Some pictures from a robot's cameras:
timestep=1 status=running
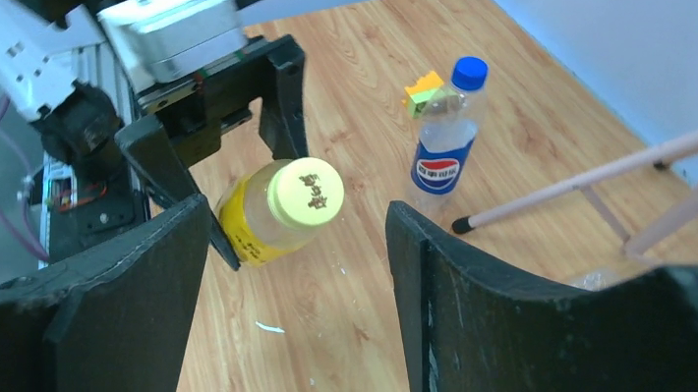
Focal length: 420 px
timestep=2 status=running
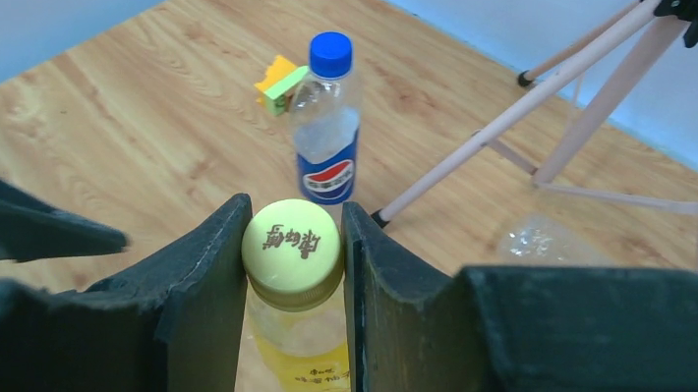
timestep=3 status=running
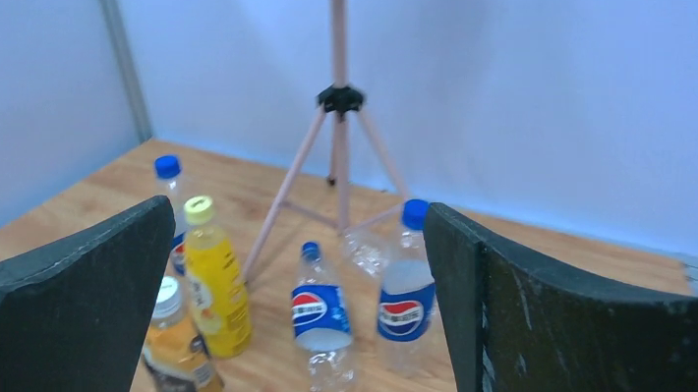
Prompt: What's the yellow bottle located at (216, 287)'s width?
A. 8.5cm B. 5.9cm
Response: B.

